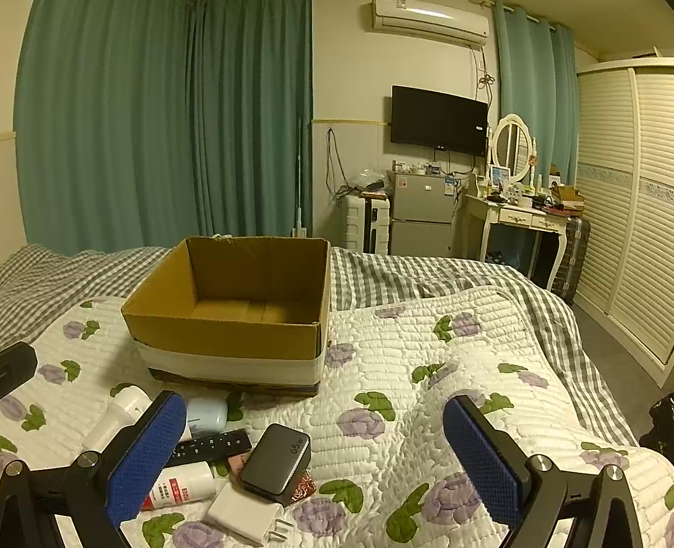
**Question:** Can you tell how far the white plug adapter is from the camera?
**Answer:** 0.179 m

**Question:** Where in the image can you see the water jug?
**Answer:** This image doesn't seem to have a water jug in it.

